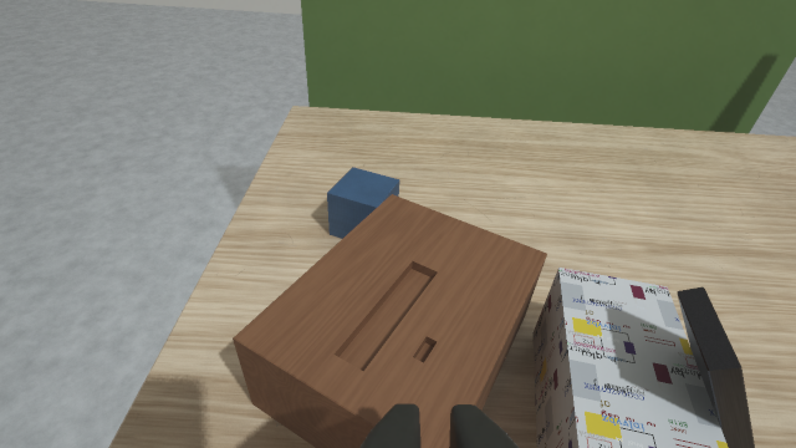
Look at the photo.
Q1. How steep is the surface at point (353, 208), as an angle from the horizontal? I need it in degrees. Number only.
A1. 89

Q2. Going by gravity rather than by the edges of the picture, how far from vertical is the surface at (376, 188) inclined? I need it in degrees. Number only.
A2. 90

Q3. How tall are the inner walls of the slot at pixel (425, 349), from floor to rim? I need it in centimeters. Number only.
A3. 0.5

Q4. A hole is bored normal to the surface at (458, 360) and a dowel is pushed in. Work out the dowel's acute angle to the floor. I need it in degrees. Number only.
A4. 90

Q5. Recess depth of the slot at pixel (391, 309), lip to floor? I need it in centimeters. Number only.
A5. 0.6

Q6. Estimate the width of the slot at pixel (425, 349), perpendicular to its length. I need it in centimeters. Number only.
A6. 0.6

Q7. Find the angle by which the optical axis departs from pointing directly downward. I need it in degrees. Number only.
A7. 52

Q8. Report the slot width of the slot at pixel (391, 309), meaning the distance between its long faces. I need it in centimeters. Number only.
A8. 1.7

